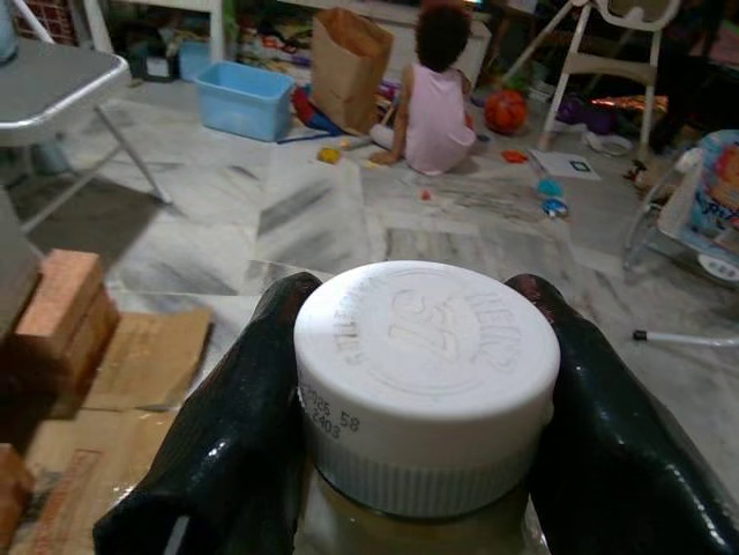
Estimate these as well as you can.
From the viewpoint of this photo, the surface at (373, 473) is 6.1cm away.
The distance from the camera to the surface at (200, 285) minus the distance to the jar located at (426, 383) comes out to 104.4cm.
Comparing the surface at (368, 212) with the surface at (200, 238), the object at greater depth is the surface at (368, 212).
